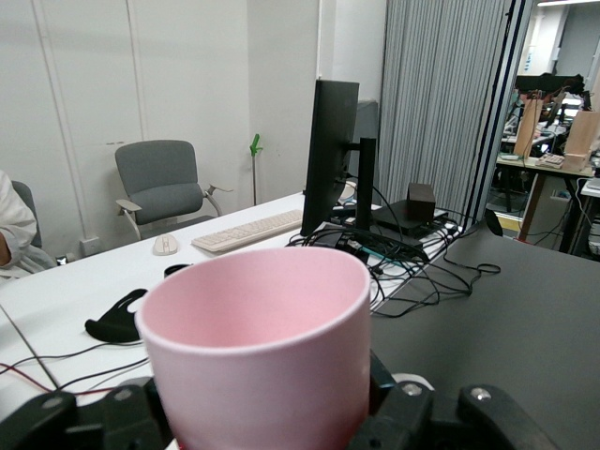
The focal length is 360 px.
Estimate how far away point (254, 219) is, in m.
1.296
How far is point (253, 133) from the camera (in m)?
2.666
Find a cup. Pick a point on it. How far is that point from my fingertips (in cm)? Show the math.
Where the fingertips would meet: at (280, 366), depth ~ 16.4 cm
Cup: at (258, 347), depth ~ 8.5 cm
Ahead = object depth - fingertip depth = 8.5 - 16.4 = -7.9 cm
Right of the fingertips ~ 0.0 cm
Down from the fingertips ~ -3.5 cm
Distance = sqrt(ahead**2 + right**2 + down**2) = sqrt((-7.9)**2 + 0.0**2 + (-3.5)**2) = 8.6 cm
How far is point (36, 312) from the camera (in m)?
0.751
